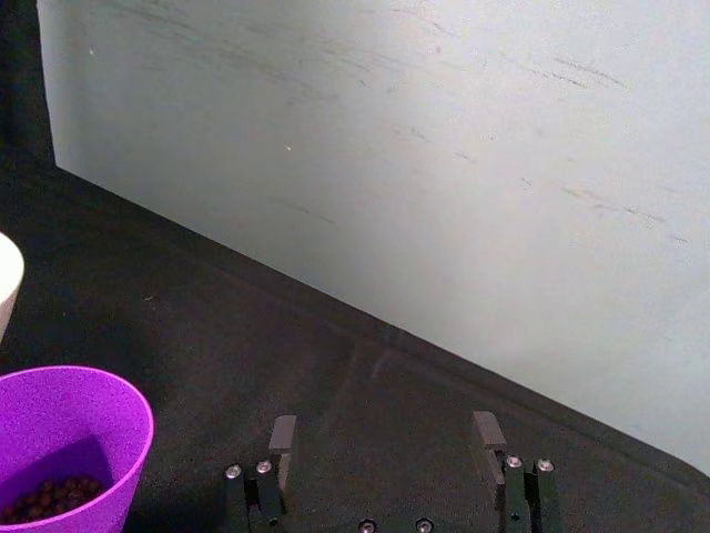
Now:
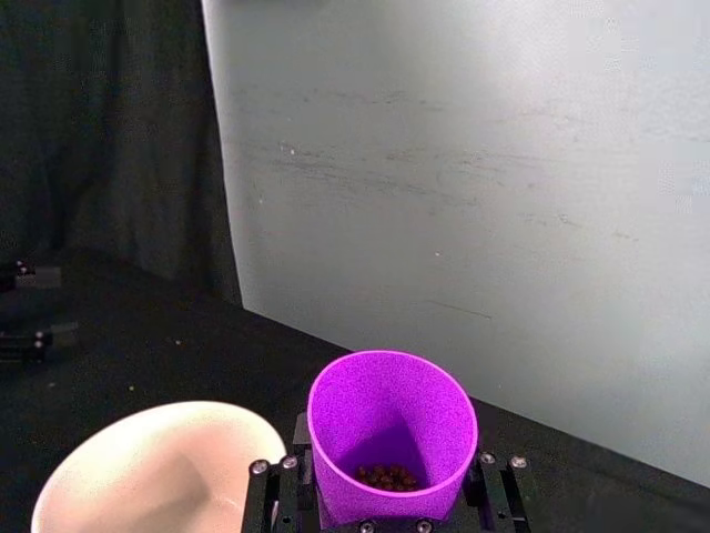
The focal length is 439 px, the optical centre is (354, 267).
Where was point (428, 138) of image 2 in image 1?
[296, 14]
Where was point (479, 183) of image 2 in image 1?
[341, 78]
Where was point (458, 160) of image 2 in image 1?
[324, 47]
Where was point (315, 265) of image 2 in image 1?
[153, 143]
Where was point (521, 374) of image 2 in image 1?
[353, 282]
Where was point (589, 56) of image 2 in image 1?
out of view
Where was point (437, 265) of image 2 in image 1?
[287, 161]
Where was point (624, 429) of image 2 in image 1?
[432, 336]
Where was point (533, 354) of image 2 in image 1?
[366, 263]
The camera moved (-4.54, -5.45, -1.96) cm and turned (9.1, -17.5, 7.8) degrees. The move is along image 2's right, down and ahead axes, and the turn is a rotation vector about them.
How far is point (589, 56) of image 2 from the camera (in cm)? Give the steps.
In image 1: out of view, so can't triangulate
Depth by eye ≈ 56.5 cm
